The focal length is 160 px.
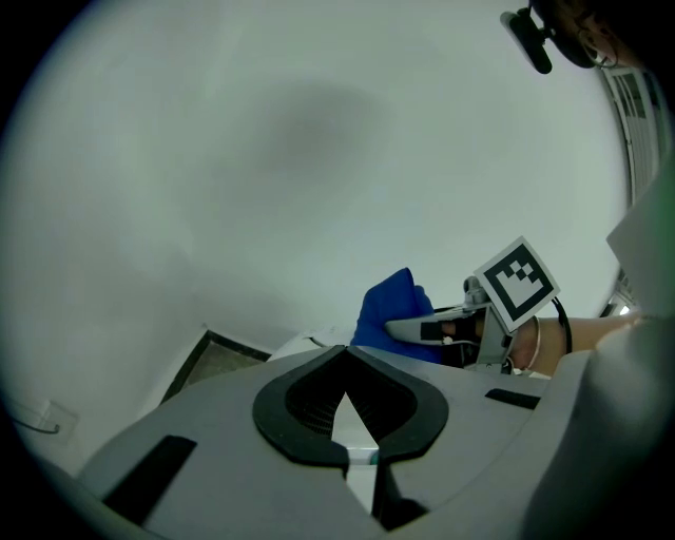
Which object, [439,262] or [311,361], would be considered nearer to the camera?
[311,361]

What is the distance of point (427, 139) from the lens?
251 millimetres

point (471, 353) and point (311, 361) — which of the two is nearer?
point (311, 361)

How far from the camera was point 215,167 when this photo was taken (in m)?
0.285

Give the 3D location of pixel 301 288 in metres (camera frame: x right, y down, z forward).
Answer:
(-0.111, 0.054, 0.436)

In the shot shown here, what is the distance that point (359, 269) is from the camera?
0.400m

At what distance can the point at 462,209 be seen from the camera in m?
0.314

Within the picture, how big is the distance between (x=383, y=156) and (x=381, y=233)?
16.6 centimetres

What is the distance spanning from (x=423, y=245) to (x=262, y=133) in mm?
448

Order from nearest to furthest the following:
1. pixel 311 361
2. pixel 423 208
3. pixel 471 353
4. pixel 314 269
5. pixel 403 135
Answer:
pixel 311 361 → pixel 471 353 → pixel 403 135 → pixel 423 208 → pixel 314 269

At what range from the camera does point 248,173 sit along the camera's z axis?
0.297 meters

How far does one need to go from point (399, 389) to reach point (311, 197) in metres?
0.349

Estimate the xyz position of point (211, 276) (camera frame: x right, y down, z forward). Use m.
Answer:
(-0.418, 0.025, 0.433)

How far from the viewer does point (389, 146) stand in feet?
0.874

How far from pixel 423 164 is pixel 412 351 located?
1.144ft

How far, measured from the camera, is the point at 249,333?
545 mm

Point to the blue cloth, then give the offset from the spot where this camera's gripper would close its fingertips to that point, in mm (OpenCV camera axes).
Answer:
(390, 311), offset (58, 3, 92)

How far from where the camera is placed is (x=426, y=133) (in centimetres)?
24.5
